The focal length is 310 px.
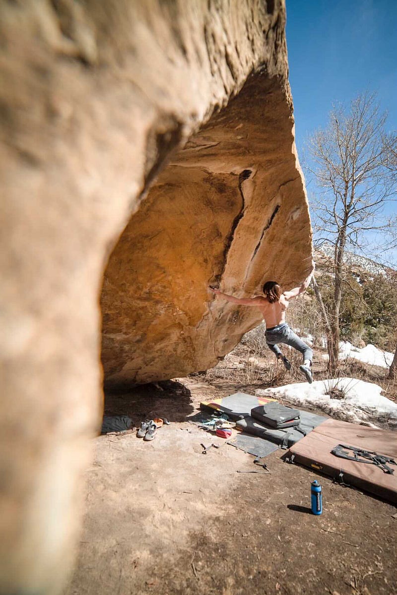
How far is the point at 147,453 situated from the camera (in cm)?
355

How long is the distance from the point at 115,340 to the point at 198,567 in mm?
2899

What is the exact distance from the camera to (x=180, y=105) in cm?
79

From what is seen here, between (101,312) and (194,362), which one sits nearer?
(101,312)

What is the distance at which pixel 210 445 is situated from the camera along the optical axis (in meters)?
3.85

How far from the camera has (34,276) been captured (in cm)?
40

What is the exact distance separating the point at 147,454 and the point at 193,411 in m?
1.70

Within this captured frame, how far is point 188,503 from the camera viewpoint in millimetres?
2680

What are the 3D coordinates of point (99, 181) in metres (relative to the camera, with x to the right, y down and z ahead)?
(-0.17, -0.20, 0.53)

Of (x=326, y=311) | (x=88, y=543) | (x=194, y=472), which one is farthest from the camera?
(x=326, y=311)

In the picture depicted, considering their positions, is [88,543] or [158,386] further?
[158,386]

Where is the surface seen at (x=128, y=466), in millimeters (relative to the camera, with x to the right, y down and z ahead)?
(-745, 1794, 3264)

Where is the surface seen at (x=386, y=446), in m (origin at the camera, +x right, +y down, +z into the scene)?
(2.18, 1.74, 3.58)

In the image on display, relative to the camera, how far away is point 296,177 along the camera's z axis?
9.70 ft

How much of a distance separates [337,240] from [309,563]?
7.37 meters

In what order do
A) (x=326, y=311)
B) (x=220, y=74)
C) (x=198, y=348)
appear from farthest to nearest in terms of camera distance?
(x=326, y=311)
(x=198, y=348)
(x=220, y=74)

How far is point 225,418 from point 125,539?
2.68 meters

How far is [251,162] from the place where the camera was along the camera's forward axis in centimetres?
273

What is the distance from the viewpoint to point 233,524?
7.99 feet

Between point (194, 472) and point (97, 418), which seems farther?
point (194, 472)

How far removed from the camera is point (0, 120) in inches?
15.6

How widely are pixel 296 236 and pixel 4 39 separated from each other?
387 cm

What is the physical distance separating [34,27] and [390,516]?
3614mm
